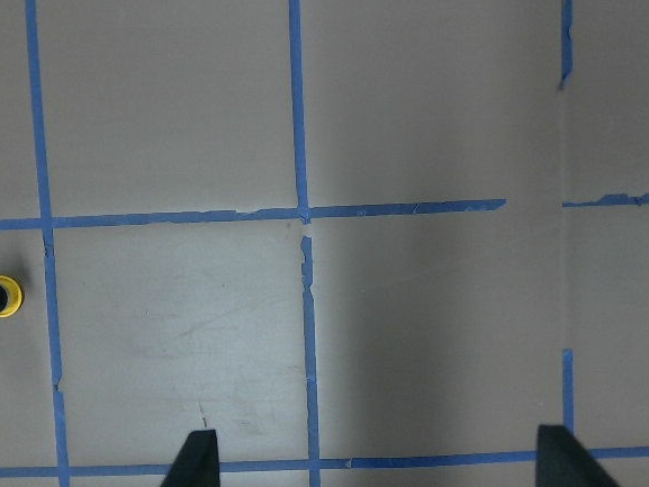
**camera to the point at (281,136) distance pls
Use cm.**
48.0 centimetres

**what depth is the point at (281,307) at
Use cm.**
48.8 centimetres

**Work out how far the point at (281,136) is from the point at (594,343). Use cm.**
34.9 centimetres

